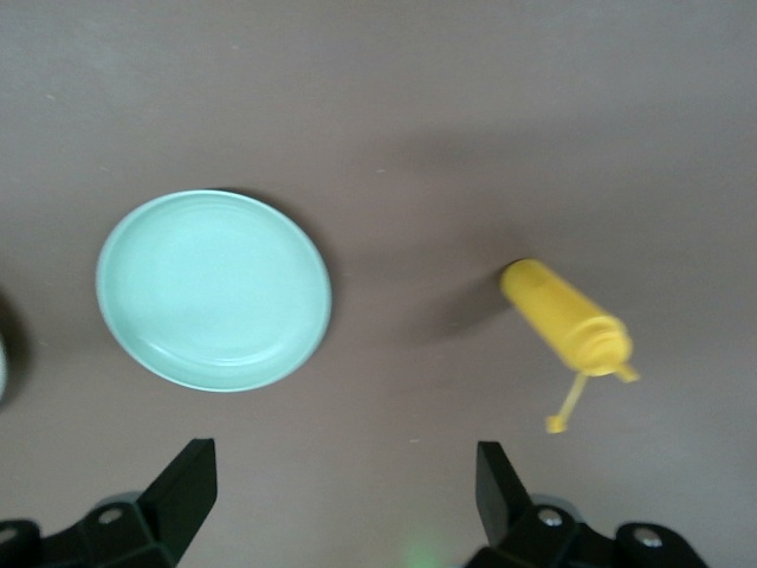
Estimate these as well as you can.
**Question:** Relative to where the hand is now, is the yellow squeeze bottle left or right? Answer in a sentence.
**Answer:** Relative to the end effector, the yellow squeeze bottle falls on the right.

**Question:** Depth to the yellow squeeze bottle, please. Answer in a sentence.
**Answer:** The yellow squeeze bottle lies at roughly 333 millimetres from the camera.

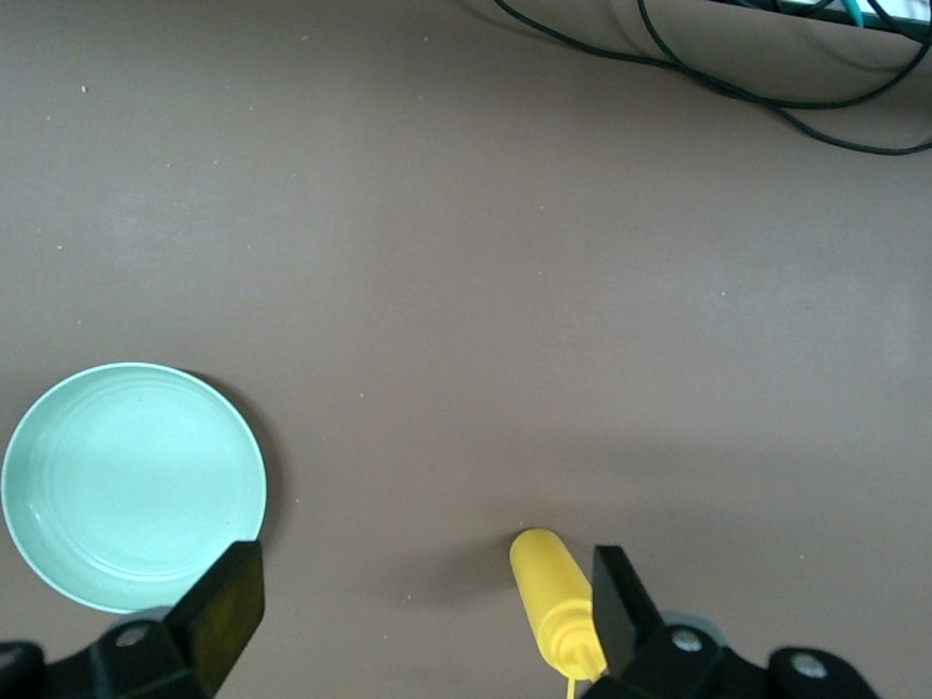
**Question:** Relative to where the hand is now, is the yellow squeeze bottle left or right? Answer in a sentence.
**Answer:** Relative to the end effector, the yellow squeeze bottle falls on the right.

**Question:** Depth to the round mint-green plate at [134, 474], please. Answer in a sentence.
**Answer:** The round mint-green plate lies at roughly 453 millimetres from the camera.

